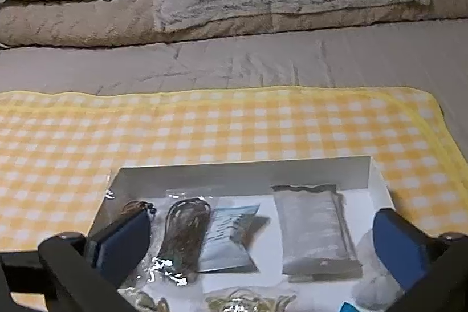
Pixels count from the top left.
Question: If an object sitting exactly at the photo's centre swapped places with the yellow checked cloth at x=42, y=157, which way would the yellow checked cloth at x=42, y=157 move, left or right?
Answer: right

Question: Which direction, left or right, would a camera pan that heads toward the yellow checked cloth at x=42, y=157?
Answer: left

